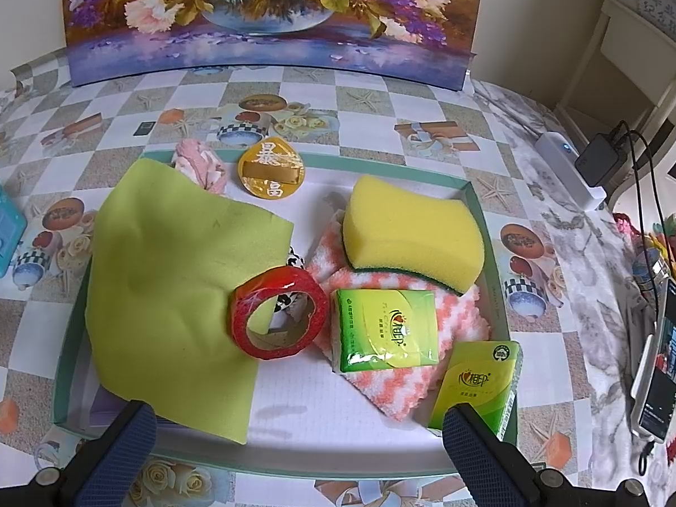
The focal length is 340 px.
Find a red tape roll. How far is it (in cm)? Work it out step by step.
Pixel: (282, 280)
Opposite edges: (233, 339), (320, 288)
Span in pixels = √((320 − 233)² + (339 − 288)²) = 101 px
Actual span ≈ 5.6 cm
Depth = focal length × actual span ÷ span in pixels = 340 × 5.6 ÷ 101 = 18.9 cm
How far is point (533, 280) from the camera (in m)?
0.26
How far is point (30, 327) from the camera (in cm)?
21.9
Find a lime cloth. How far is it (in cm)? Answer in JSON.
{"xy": [173, 247], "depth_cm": 18.8}
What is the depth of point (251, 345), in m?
0.20
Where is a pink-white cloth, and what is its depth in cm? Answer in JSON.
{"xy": [397, 388], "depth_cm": 19.4}
